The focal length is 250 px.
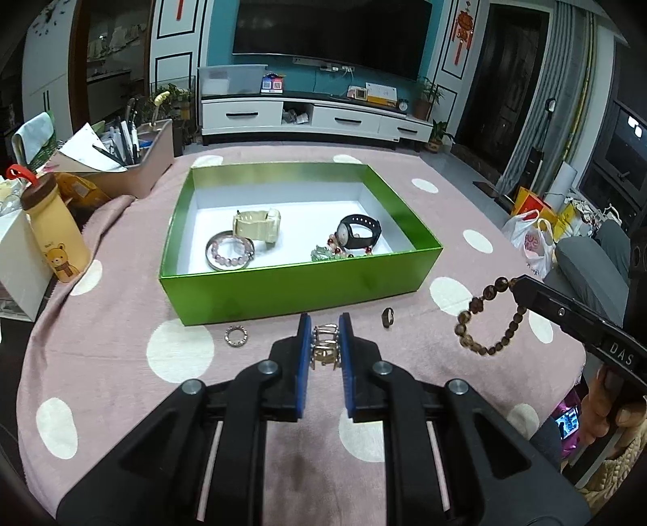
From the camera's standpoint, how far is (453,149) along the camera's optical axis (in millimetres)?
2547

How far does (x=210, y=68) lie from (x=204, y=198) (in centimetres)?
160.6

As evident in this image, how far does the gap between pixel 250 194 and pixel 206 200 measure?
70mm

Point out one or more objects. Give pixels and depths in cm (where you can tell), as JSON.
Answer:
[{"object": "yellow bear bottle", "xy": [55, 235]}, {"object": "black watch", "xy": [358, 232]}, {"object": "pink bead bracelet", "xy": [229, 253]}, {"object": "dark ring", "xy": [387, 317]}, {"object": "cream watch", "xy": [259, 223], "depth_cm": 27.8}, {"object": "white box", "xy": [16, 263]}]

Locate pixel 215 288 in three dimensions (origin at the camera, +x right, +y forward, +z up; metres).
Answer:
(-0.088, 0.188, -0.026)

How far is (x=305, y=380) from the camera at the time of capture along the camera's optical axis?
0.263ft

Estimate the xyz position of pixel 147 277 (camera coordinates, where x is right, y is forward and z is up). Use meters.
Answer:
(-0.212, 0.244, -0.025)

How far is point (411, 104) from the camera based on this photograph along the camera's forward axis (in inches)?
81.11

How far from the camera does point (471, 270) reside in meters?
0.349

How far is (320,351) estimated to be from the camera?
11.1 cm

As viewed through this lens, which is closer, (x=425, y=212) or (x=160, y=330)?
(x=160, y=330)

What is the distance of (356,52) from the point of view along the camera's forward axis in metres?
1.573

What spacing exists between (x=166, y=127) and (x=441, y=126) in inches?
107.37

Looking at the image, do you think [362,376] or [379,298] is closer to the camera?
[362,376]

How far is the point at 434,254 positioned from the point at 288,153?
0.405 metres

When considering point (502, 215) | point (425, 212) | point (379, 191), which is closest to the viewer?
point (379, 191)

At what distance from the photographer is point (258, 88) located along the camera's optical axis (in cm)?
146.4

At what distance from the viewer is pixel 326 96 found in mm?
1749
